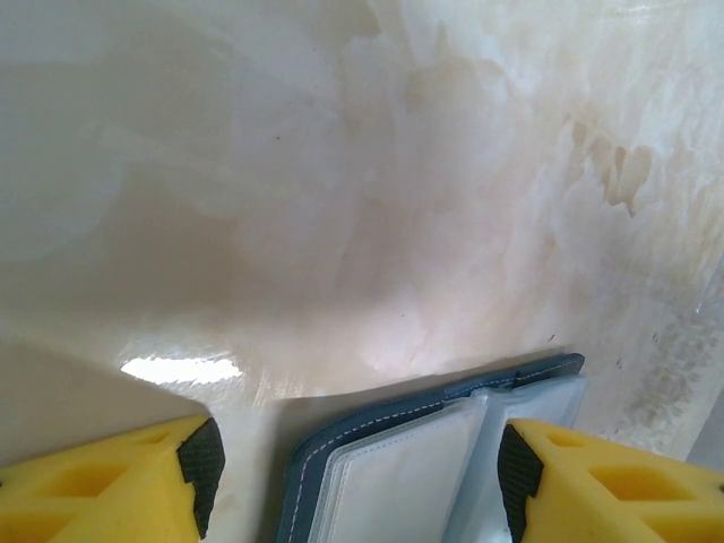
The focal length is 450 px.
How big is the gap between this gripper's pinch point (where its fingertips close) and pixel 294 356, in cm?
2.3

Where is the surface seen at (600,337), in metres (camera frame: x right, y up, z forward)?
(0.124, -0.031, 0.223)

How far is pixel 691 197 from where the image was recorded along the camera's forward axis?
237 millimetres

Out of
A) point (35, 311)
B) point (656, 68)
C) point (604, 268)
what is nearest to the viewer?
point (35, 311)

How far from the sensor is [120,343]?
0.076m

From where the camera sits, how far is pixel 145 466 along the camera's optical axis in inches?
2.68

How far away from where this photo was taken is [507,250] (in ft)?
0.463

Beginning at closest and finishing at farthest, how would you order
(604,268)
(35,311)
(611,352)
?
1. (35,311)
2. (604,268)
3. (611,352)

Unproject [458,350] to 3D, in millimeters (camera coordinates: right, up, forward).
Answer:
(34, -24, 144)

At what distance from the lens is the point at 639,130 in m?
0.172

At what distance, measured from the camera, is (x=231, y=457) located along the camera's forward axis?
0.326ft

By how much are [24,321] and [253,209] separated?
4.0cm

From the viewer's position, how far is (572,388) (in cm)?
18.5

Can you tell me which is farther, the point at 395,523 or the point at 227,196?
the point at 395,523

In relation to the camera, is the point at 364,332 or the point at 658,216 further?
the point at 658,216

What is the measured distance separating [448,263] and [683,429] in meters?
0.532

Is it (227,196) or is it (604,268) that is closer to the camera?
(227,196)

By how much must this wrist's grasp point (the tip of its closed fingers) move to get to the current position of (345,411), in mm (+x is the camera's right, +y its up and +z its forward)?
(-3, -2, 25)

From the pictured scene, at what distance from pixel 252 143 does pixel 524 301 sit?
11.8 centimetres

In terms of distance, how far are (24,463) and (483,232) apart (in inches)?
4.57

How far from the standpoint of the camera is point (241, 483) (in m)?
0.104

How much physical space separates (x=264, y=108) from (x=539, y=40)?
0.082 metres

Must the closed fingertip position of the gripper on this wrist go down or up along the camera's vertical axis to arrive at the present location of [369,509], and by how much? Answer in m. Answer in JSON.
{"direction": "down", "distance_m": 0.030}

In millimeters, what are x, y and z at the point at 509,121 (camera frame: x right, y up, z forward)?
(42, 42, 120)

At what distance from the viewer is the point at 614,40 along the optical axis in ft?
0.455

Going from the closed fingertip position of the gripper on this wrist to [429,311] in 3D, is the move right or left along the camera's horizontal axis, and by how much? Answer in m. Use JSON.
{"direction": "right", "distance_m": 0.020}
